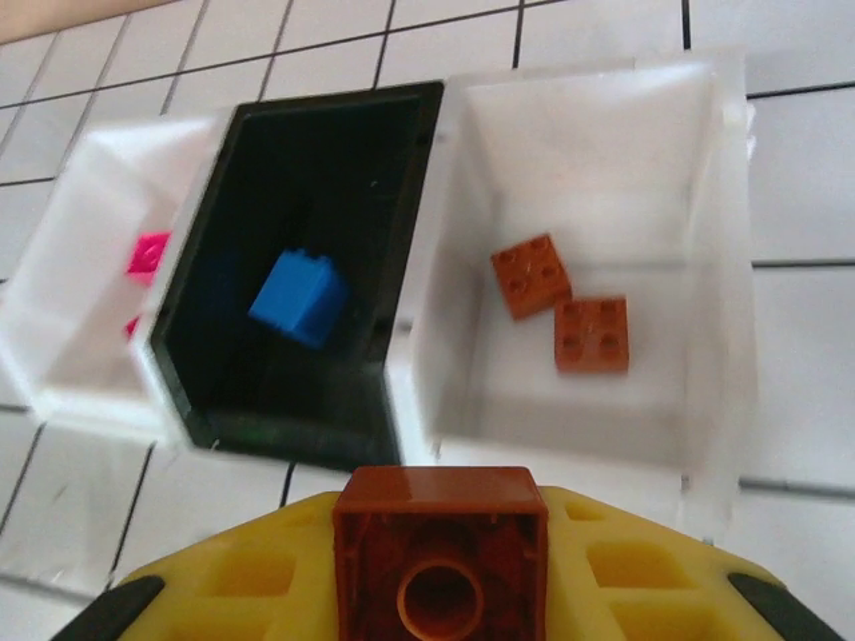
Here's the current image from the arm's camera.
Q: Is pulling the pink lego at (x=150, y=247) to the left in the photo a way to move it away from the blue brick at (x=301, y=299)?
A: Yes.
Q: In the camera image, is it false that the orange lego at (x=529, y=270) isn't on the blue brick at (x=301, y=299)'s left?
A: No.
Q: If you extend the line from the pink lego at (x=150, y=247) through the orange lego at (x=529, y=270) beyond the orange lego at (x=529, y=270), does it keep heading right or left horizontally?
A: Right.
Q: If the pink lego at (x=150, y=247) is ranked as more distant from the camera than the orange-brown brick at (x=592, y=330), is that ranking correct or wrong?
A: Correct.
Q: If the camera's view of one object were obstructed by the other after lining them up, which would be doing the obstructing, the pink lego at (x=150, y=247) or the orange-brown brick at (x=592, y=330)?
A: The orange-brown brick.
